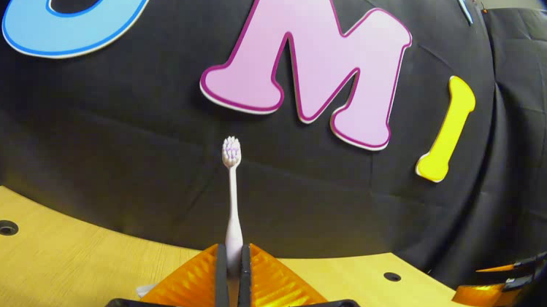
Say the depth of the surface at (x=117, y=148). Reply in plain English.

In camera coordinates, the surface at (x=117, y=148) has a depth of 29.9 centimeters.

farther from camera: the surface at (x=109, y=14) than the surface at (x=166, y=292)?

Yes

I want the one farther from the camera, the surface at (x=381, y=81) or the surface at (x=85, y=197). Reply in plain English.

Of the surface at (x=381, y=81) and the surface at (x=85, y=197), the more remote from the camera is the surface at (x=381, y=81).

